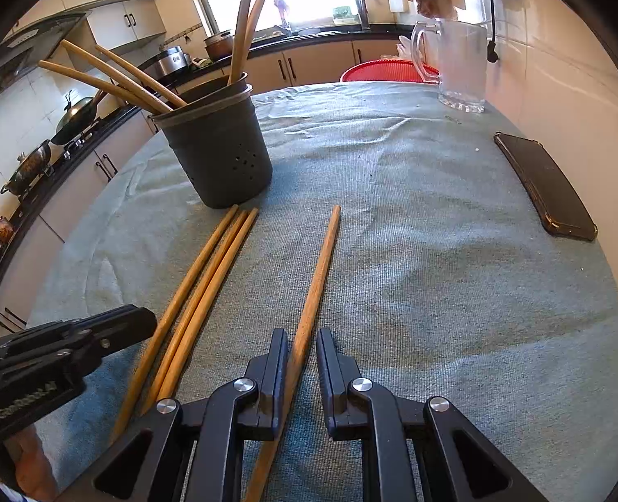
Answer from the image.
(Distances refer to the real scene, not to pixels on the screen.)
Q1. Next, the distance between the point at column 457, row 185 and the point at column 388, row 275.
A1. Measured in 3D, the distance from the point at column 457, row 185 to the point at column 388, row 275 is 4.5 inches.

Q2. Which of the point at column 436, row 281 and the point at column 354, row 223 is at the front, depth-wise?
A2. Between the point at column 436, row 281 and the point at column 354, row 223, the one more in the foreground is the point at column 436, row 281.

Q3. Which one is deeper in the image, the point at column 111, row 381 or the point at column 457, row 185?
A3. Of the point at column 457, row 185 and the point at column 111, row 381, the more remote from the camera is the point at column 457, row 185.

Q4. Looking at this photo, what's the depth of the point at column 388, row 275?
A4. The point at column 388, row 275 sits 5.6 inches from the camera.

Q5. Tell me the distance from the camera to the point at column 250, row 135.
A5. From where the picture was taken, the point at column 250, row 135 is about 7.1 inches away.

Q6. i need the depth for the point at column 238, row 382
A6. Looking through the camera, the point at column 238, row 382 is about 2.9 inches away.

